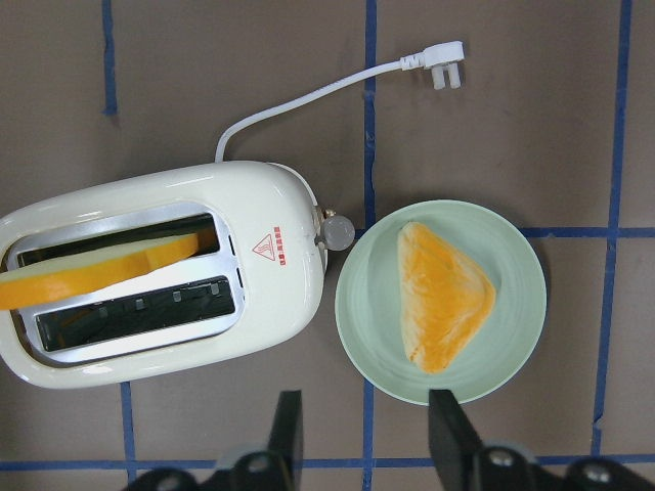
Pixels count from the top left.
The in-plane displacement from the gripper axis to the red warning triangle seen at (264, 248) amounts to 54 millimetres to the left and 44 millimetres up.
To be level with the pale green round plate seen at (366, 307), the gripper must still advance 301 millimetres.
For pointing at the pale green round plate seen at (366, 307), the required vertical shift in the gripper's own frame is down.
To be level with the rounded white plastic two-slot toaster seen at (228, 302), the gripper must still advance 178 millimetres.
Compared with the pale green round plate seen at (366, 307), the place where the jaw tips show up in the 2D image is lower.
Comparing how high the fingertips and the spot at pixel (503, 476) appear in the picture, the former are higher.
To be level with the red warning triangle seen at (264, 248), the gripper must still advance 144 millimetres.
